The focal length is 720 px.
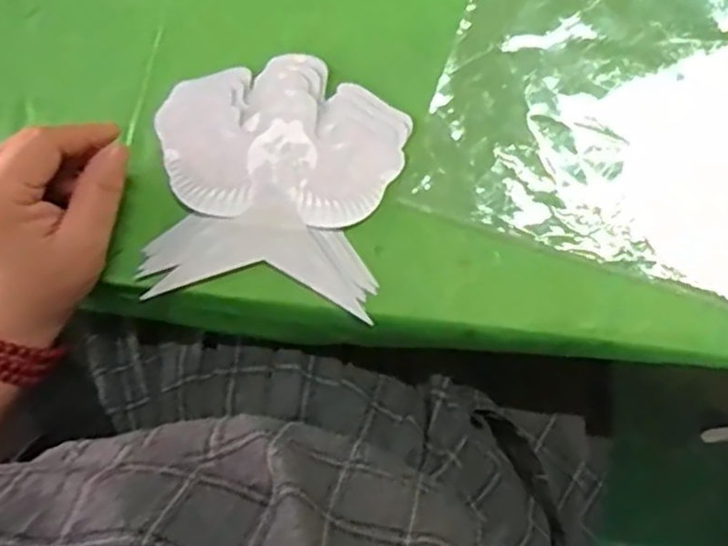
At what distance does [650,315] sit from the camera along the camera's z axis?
0.382 meters

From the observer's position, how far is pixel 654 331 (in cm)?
38.2

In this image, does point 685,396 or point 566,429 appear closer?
point 566,429

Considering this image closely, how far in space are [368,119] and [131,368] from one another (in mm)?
224

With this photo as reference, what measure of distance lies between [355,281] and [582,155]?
0.486ft

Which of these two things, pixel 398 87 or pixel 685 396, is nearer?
pixel 398 87

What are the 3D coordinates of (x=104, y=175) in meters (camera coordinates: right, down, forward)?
(-0.133, -0.052, 0.406)

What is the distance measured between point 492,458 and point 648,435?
673 millimetres

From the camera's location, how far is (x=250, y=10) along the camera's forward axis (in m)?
0.443

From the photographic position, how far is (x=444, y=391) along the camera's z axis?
0.468 meters

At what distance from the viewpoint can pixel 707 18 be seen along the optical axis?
1.298 feet

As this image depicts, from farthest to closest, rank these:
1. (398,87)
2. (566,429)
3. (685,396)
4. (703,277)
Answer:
(685,396) > (566,429) > (398,87) > (703,277)

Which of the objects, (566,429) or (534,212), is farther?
(566,429)

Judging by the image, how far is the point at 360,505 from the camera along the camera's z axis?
1.040 feet

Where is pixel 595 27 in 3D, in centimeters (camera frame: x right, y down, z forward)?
(13.8, -14.6, 40.7)

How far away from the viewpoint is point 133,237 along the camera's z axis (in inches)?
17.23

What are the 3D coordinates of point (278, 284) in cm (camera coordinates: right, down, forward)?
(-4.5, 0.5, 41.9)

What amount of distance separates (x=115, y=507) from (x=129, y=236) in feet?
0.599

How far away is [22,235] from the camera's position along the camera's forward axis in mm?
386

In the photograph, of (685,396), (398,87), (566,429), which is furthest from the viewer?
(685,396)

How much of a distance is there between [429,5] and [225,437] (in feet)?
0.872

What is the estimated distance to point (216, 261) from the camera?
424 mm

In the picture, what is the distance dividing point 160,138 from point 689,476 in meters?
0.888
